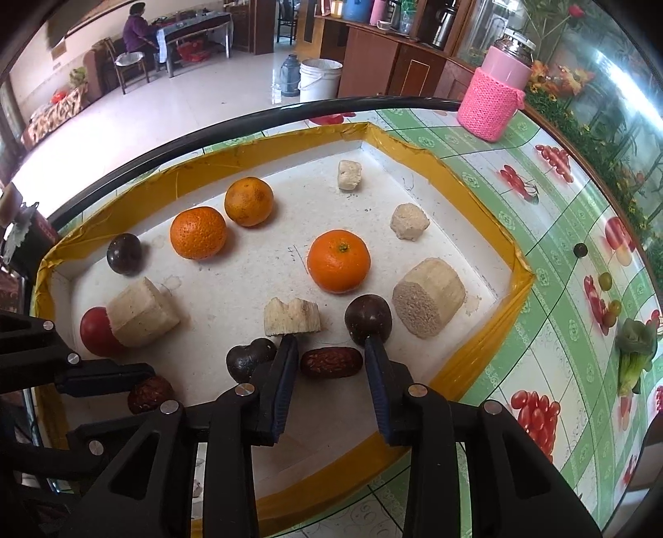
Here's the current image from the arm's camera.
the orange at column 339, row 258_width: 0.034 m.
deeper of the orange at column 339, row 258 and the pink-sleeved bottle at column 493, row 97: The pink-sleeved bottle.
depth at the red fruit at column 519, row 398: 0.130 m.
